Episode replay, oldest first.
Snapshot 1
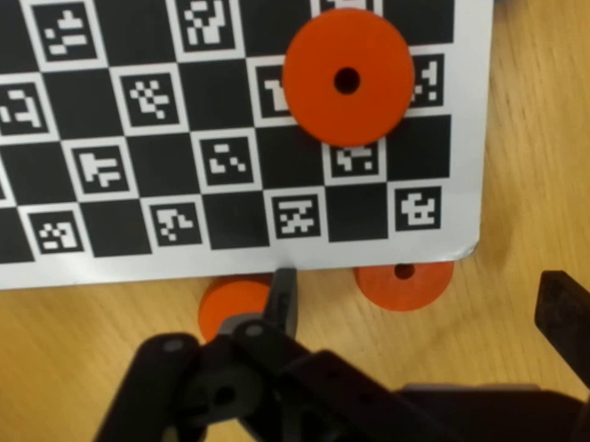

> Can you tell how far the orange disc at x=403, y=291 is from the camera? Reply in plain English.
The camera's distance to the orange disc at x=403, y=291 comes out to 16.6 cm.
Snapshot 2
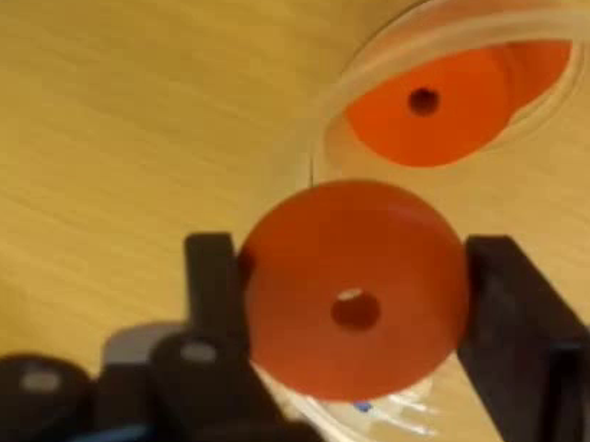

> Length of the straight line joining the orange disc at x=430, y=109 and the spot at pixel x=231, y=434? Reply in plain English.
The distance of the orange disc at x=430, y=109 from the spot at pixel x=231, y=434 is about 16.3 cm.
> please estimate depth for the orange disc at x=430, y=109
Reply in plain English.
The estimated depth of the orange disc at x=430, y=109 from the camera is 25.5 cm.
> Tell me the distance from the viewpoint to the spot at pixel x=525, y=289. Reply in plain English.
In camera coordinates, the spot at pixel x=525, y=289 has a depth of 15.4 cm.
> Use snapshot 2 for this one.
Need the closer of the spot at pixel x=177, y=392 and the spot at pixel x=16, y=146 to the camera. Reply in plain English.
When the spot at pixel x=177, y=392 and the spot at pixel x=16, y=146 are compared by distance to the camera, the closer is the spot at pixel x=177, y=392.
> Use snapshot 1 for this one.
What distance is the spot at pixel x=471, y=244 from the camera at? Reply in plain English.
The spot at pixel x=471, y=244 sits 14.8 cm from the camera.
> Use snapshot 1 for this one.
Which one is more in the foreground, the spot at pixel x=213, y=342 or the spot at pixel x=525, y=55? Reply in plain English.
Depth-wise, of the spot at pixel x=213, y=342 and the spot at pixel x=525, y=55, the nearer is the spot at pixel x=213, y=342.
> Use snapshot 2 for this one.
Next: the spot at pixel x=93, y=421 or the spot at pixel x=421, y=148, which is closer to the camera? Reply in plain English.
From the camera's viewpoint, the closer of the spot at pixel x=93, y=421 and the spot at pixel x=421, y=148 is the spot at pixel x=93, y=421.
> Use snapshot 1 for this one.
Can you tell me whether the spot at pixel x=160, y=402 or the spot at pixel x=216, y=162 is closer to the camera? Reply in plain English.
Of the spot at pixel x=160, y=402 and the spot at pixel x=216, y=162, the lower depth value goes to the spot at pixel x=160, y=402.
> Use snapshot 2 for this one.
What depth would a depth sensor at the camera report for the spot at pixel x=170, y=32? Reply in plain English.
Relative to the camera, the spot at pixel x=170, y=32 sits at a depth of 28.0 cm.
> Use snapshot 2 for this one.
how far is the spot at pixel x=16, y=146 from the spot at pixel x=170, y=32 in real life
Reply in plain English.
Taking depth into account, the spot at pixel x=170, y=32 and the spot at pixel x=16, y=146 are 5.9 cm apart.
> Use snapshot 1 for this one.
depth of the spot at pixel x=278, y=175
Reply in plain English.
From the lens, the spot at pixel x=278, y=175 is about 14.5 cm away.
